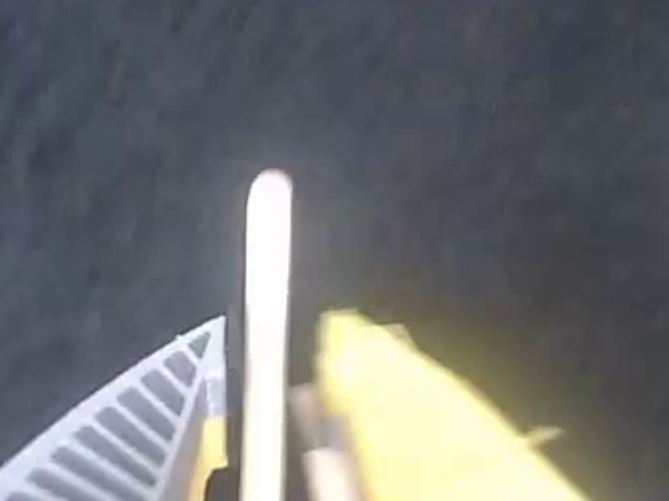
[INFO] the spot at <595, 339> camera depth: 14.6 centimeters
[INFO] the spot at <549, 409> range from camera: 14.7 centimeters
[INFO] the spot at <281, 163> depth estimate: 13.0 centimeters
